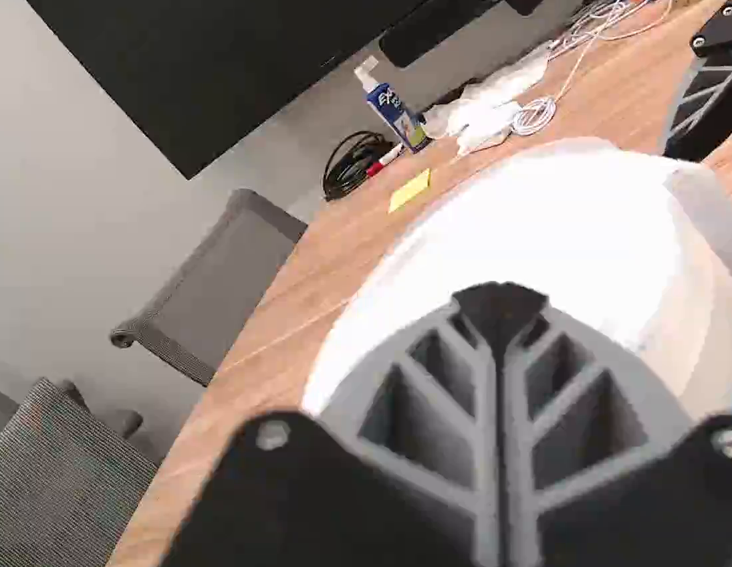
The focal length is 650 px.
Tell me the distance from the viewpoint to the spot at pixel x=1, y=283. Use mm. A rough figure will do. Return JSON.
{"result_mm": 2124}
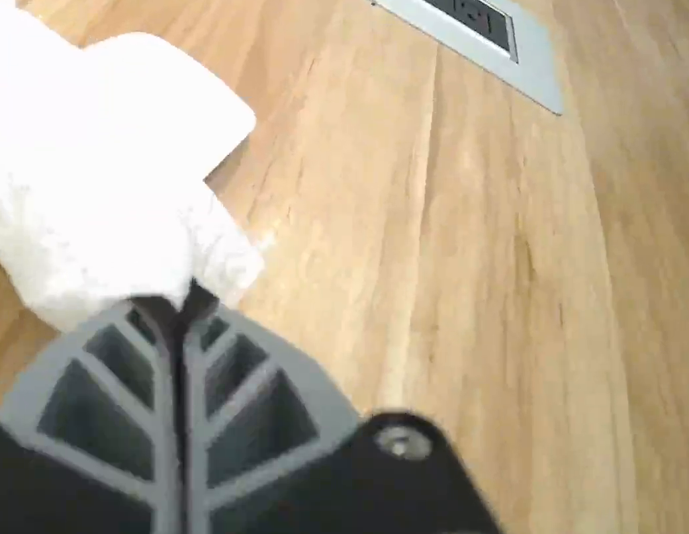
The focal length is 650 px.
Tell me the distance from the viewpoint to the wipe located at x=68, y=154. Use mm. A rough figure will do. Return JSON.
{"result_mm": 136}
